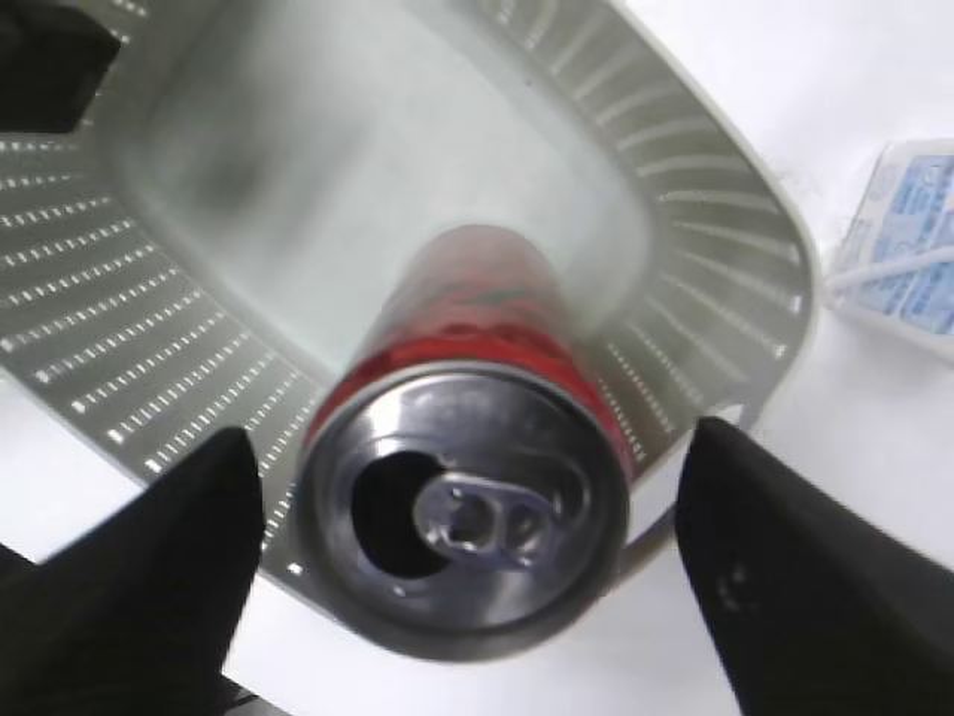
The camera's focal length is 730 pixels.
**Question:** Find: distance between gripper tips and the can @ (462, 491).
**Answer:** Estimated at 2.9 cm.

